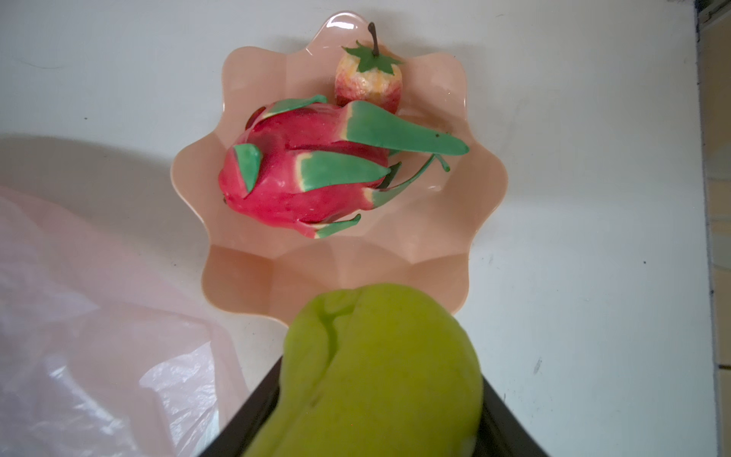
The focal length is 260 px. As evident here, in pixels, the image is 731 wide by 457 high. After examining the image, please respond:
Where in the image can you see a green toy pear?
(380, 368)

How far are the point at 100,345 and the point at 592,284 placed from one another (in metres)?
0.48

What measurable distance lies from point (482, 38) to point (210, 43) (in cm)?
30.2

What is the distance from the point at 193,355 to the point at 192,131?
0.21 metres

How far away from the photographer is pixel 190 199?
0.20 m

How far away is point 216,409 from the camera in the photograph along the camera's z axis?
9.42 inches

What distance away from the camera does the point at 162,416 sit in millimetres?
238

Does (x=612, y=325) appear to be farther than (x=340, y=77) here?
Yes

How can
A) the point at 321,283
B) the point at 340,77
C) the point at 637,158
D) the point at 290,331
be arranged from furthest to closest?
the point at 637,158
the point at 321,283
the point at 340,77
the point at 290,331

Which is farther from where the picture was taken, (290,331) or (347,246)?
(347,246)

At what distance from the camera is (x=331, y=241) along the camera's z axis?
247mm

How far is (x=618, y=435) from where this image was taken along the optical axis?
0.787 ft

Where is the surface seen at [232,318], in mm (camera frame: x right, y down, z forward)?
(-139, 87, 248)

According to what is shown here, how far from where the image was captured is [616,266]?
257 millimetres

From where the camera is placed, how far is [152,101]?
10.79 inches

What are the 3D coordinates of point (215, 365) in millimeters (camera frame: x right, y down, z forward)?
(-152, 128, 244)

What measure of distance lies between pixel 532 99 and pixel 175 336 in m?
0.43

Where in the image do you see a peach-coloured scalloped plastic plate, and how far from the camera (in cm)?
(415,253), 24.6 cm

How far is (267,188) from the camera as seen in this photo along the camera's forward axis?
167mm
